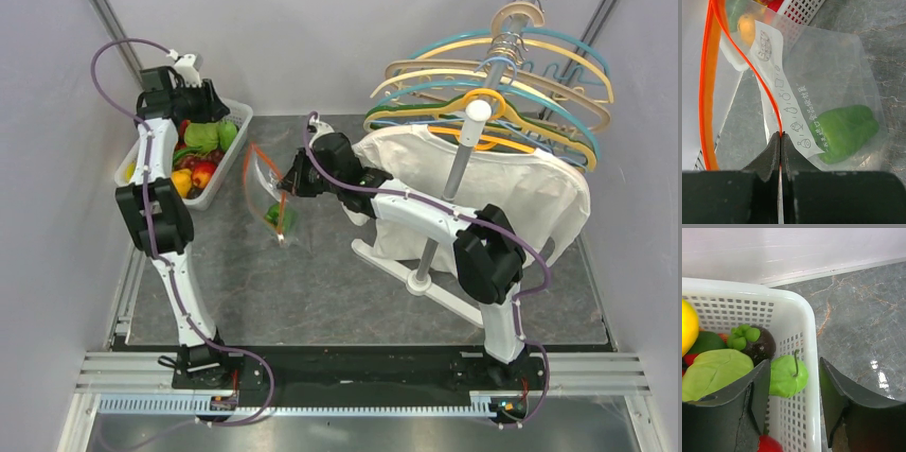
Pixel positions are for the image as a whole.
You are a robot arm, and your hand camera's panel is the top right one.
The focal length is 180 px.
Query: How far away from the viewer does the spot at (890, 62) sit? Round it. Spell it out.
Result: twenty-eight centimetres
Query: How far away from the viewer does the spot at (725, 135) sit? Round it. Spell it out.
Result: fifty-four centimetres
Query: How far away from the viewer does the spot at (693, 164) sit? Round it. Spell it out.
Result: sixty-four centimetres
